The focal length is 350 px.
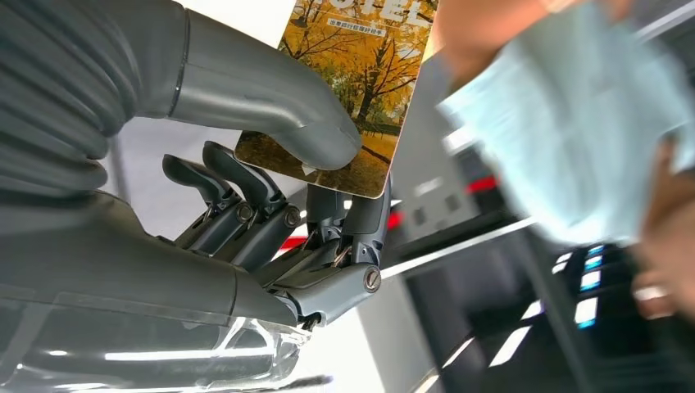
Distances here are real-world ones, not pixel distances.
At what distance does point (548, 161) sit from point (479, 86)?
0.407 ft

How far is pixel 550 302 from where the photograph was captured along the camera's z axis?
292.7 cm

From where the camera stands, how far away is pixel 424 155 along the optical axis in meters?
1.065

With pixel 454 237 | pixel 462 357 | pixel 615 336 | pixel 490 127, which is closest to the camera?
pixel 490 127

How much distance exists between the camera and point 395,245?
41.41 inches

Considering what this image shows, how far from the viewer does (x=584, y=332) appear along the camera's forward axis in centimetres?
286.0

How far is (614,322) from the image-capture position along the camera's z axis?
9.046 ft

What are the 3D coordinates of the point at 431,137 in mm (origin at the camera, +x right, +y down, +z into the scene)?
(256, -191, 1067)

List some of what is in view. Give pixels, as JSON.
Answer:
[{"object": "key card", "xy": [349, 89]}]

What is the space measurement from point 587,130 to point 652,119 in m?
0.144

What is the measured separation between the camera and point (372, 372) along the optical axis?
9.691ft

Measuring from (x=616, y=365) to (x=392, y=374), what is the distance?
1720 mm

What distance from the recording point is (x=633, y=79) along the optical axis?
50.3 cm

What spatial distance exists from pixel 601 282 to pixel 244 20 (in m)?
3.497

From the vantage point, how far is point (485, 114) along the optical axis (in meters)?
0.408

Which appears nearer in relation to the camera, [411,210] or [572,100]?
[572,100]

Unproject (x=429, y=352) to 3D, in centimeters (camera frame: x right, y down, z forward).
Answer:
(85.9, 157.9, 366.6)

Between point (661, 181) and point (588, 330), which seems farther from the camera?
point (588, 330)
